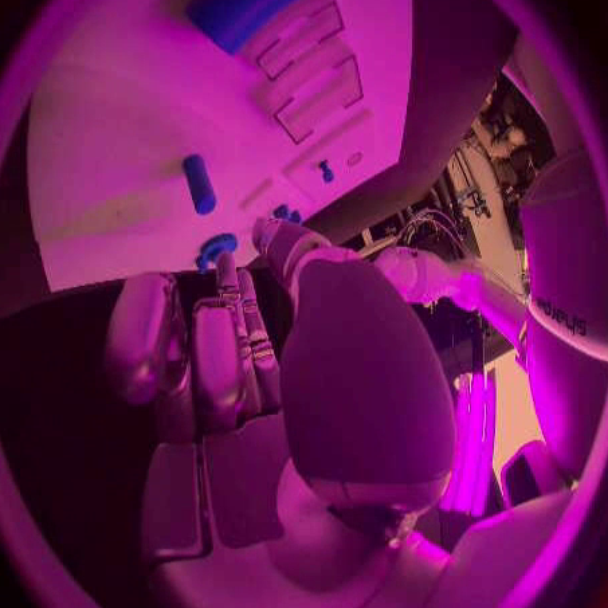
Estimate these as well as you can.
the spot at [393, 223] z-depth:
147.8 cm.
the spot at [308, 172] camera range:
20.5 cm.
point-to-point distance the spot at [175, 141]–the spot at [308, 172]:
15.6 cm.
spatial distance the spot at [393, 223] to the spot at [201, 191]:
172.2 cm.
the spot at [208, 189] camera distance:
10.3 cm.
